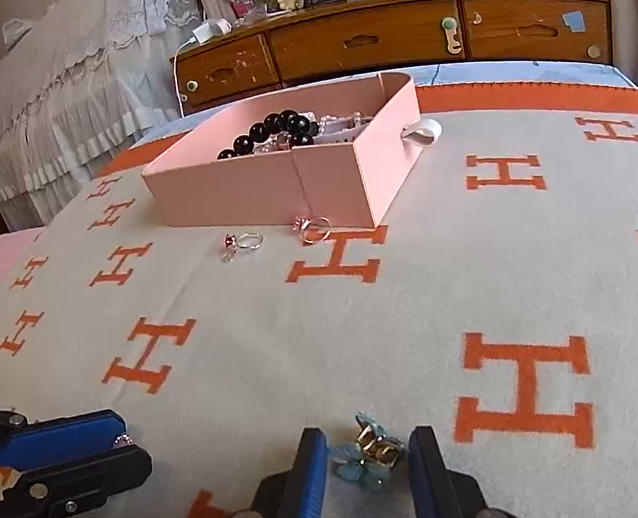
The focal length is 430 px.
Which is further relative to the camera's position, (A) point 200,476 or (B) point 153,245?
(B) point 153,245

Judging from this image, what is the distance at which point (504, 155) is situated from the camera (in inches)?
9.71

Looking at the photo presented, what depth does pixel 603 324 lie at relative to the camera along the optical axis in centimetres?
13.1

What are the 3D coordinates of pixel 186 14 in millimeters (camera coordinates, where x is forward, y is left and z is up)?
(1248, 474, 862)

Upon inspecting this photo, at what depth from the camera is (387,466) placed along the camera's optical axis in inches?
4.43

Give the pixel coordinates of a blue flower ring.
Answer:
(369, 456)

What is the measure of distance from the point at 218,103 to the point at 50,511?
1253mm

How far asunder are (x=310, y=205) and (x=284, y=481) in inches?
6.33

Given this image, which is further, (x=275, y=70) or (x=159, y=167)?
(x=275, y=70)

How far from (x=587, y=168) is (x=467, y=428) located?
185 millimetres

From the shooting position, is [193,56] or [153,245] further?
[193,56]

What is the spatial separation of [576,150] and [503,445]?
0.682 ft

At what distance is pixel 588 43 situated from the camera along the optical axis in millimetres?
710

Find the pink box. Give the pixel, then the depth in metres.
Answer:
(262, 186), 0.235 metres

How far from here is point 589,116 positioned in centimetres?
26.8

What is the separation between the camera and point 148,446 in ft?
0.497

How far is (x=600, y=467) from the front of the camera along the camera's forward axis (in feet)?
0.304

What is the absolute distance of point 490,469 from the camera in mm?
106

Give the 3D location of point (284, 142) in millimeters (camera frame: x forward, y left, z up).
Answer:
(295, 26, 84)
